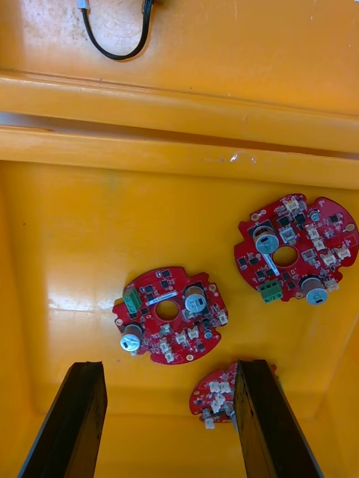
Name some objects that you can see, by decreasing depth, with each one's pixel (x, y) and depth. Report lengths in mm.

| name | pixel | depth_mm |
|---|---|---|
| red circuit board | [220, 382] | 274 |
| red circuit board | [187, 338] | 252 |
| red circuit board | [324, 236] | 218 |
| yellow plastic bin | [111, 173] | 207 |
| black cable | [145, 16] | 168 |

